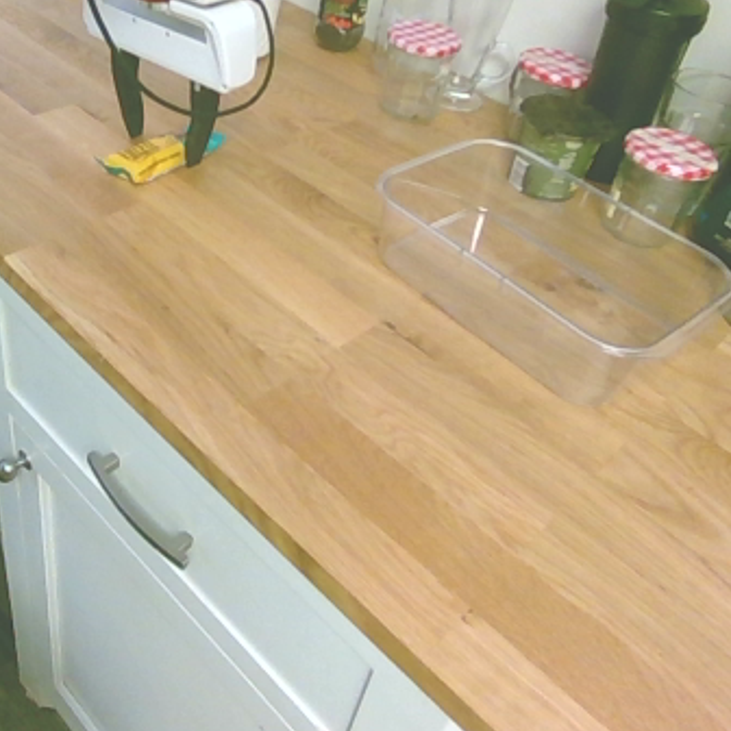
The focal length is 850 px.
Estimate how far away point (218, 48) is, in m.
0.722
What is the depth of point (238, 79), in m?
0.743
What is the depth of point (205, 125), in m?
0.809
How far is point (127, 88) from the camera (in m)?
0.850
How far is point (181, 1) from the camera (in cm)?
72.2
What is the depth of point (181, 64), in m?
0.769
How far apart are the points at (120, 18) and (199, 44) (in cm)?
10.4
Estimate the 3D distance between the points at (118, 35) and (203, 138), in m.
0.127
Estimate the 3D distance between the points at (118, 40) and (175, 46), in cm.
8.0
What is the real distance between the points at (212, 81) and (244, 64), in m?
0.033
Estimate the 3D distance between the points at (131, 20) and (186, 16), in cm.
7.6
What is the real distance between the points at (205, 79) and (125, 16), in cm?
11.0
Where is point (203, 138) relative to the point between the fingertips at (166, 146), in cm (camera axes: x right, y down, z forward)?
4.0, -0.2, -4.6
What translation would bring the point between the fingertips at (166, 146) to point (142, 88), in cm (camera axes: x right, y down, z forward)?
-2.4, -5.9, -0.5
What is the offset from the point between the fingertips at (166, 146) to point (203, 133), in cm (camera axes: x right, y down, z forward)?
4.0, -0.6, -5.0
